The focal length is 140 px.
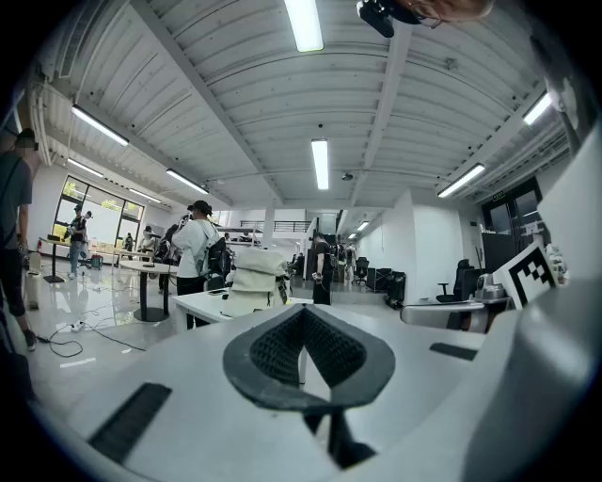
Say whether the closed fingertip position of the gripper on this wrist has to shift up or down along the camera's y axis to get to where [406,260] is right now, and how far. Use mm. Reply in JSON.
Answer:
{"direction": "down", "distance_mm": 519}

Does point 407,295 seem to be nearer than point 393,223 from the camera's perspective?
Yes

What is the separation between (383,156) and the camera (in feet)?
6.88

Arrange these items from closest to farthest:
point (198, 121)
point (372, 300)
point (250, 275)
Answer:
point (250, 275) → point (198, 121) → point (372, 300)

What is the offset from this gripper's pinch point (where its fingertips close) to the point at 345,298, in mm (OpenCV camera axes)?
(1233, 1689, 3590)

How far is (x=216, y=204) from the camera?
4.56 meters

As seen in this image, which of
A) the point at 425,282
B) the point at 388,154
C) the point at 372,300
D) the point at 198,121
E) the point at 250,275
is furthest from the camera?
the point at 372,300

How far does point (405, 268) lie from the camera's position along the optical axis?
2.99 m

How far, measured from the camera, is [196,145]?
6.365 feet

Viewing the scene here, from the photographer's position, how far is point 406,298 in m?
2.76

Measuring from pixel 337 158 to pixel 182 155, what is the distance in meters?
3.06

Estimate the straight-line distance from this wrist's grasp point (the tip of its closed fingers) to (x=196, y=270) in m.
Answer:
1.43

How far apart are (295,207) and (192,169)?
9.619ft

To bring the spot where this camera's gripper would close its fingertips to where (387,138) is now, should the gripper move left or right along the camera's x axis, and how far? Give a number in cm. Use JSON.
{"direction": "right", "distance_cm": 128.0}

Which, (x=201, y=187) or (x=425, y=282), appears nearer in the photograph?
(x=425, y=282)

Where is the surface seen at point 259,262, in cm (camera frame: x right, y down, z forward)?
(-23.7, 14.2, 76.9)

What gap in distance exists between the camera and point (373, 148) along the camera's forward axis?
1795mm

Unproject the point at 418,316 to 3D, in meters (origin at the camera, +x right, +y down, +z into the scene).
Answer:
(0.139, 0.095, 0.128)

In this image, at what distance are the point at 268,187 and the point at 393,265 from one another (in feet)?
13.08

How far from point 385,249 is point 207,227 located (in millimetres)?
4763

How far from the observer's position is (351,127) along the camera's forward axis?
1.63 meters

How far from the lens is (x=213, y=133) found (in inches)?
68.65

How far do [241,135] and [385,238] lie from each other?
4726 mm

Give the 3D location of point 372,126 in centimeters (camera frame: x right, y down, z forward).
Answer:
(97.1, -152.2, 154.2)

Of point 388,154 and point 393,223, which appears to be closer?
point 388,154

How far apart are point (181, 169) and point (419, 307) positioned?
4247 mm

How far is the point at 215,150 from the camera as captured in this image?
2.14m
